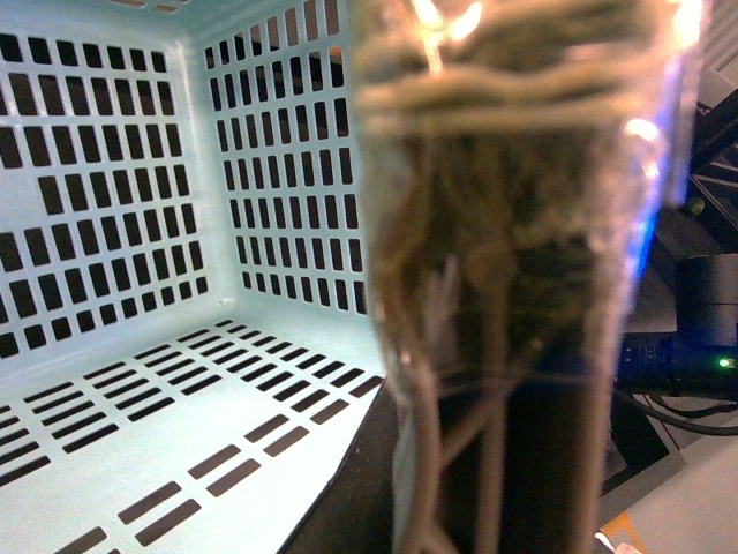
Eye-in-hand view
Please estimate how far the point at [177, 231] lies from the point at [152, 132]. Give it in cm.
Approximately 6.9 centimetres

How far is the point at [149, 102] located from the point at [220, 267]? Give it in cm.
Approximately 12.4 centimetres

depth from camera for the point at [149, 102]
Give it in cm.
Approximately 30.3 centimetres

